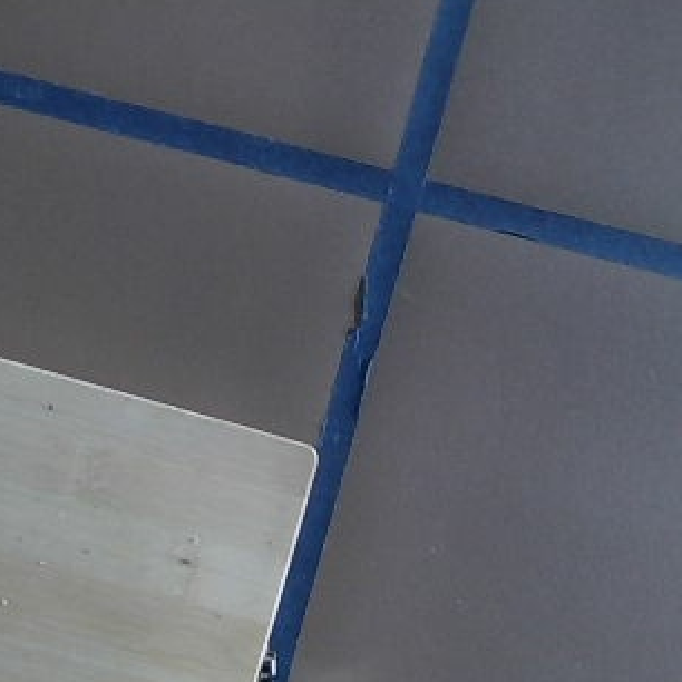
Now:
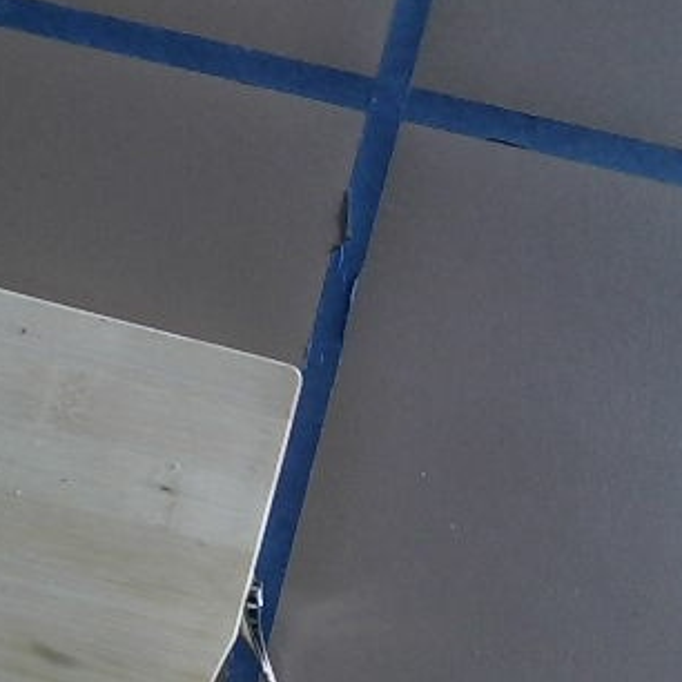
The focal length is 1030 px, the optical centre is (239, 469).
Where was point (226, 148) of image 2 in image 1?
[248, 234]
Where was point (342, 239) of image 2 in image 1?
[357, 323]
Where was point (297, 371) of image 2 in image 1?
[313, 450]
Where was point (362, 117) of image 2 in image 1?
[378, 207]
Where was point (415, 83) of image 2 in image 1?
[430, 176]
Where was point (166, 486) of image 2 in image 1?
[184, 559]
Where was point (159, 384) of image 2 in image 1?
[180, 460]
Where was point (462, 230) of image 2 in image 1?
[473, 317]
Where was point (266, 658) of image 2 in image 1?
out of view
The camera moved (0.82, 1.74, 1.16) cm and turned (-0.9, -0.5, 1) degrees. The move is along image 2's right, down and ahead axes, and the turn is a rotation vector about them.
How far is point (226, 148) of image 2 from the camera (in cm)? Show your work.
Match in image 1: (248, 234)
Lens distortion: small
Corrected for the turn = (248, 234) rotated by (0.9, 0.5, -1) degrees = (253, 217)
Disparity in y = 217 − 148 = 69 px
Pixels from centre = 217 − 469 = -252 px
Depth = (focal length × move down − pixels from centre × move ahead) / disparity = (1030 × 1.74 − (-252) × 1.16) / 69 = (1792.2 − (-292.32)) / 69 = 2084.52 / 69 = 30.2 cm
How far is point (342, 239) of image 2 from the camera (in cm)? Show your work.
Match in image 1: (357, 323)
Lens distortion: small
Corrected for the turn = (357, 323) rotated by (0.9, 0.5, -1) degrees = (364, 304)
Disparity in y = 304 − 239 = 65 px
Pixels from centre = 304 − 469 = -165 px
Depth = (focal length × move down − pixels from centre × move ahead) / disparity = (1030 × 1.74 − (-165) × 1.16) / 65 = (1792.2 − (-191.4)) / 65 = 1983.6 / 65 = 30.5 cm
